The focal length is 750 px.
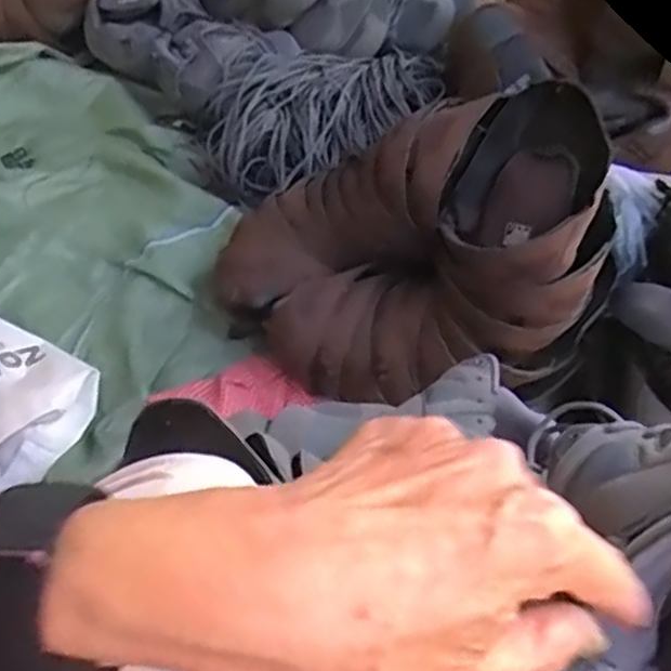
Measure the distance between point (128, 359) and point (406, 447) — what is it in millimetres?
712

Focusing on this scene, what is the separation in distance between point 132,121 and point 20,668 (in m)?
1.06

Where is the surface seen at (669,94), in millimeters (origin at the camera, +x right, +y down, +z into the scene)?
(383, -276, 857)

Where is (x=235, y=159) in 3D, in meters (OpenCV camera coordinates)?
(-0.136, -0.238, 1.012)

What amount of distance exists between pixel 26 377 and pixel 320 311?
331 millimetres

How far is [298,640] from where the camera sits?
184mm

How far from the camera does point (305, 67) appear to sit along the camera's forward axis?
1071mm

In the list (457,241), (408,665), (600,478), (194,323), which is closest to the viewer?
(408,665)

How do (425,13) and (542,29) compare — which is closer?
(542,29)

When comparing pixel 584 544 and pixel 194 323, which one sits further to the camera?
pixel 194 323

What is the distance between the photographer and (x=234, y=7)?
1317mm

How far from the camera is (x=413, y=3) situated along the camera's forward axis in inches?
46.27

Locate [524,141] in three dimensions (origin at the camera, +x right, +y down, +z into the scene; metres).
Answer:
(0.198, -0.204, 0.783)

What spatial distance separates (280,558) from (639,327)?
0.68 meters

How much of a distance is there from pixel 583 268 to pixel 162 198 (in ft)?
1.99

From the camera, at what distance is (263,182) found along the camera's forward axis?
104.4 centimetres

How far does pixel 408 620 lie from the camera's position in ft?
0.63

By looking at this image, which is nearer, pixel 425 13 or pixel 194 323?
pixel 194 323

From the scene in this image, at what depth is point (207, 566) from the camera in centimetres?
19.1

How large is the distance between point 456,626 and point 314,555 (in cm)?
4.2

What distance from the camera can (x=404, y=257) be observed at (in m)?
0.82

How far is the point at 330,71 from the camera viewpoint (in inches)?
42.38

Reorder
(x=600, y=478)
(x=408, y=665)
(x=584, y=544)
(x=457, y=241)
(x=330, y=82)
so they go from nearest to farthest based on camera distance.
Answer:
(x=408, y=665), (x=584, y=544), (x=600, y=478), (x=457, y=241), (x=330, y=82)
